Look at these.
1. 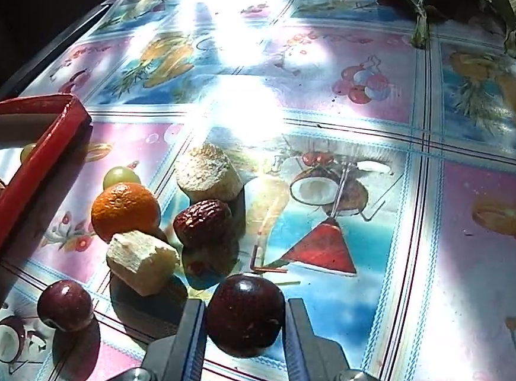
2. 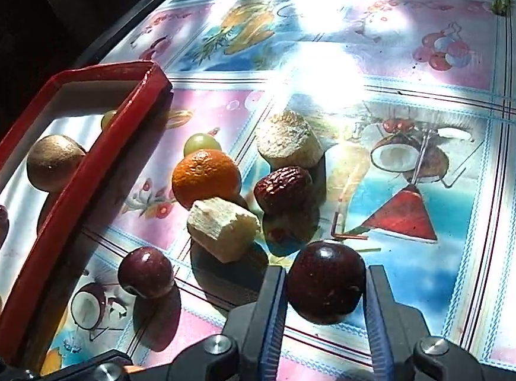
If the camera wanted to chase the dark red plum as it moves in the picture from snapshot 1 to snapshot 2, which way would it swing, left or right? right
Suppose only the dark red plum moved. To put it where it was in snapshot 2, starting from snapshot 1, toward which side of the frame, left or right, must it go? right
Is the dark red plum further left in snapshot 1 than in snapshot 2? yes
